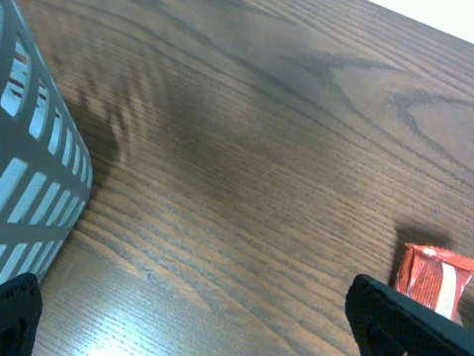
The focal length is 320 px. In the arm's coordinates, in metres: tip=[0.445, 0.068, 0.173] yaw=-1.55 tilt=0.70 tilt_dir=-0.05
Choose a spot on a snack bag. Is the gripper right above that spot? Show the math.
Snack bag: at (434, 272)
Going straight down, the gripper lands at: (178, 270)
Offset right in the image ≈ 0.198 m
Offset up in the image ≈ 0.001 m
Image right, in the arm's axes = (cos(yaw), sin(yaw)) = (cos(-1.55), sin(-1.55)) = (0.021, -1.000)
Image up, in the arm's axes = (-sin(yaw), cos(yaw)) = (1.000, 0.021)
Move = offset right * image right + offset up * image up = 0.198 * (0.021, -1.000) + 0.001 * (1.000, 0.021) = (0.005, -0.198) m
Goal = tip + move = (0.445, 0.068) + (0.005, -0.198) = (0.450, -0.130) m
Length of the move = sqrt(0.005^2 + (-0.198)^2) = 0.198 m
Lined up (within 0.02 m)? 0.198 >= 0.02, so no
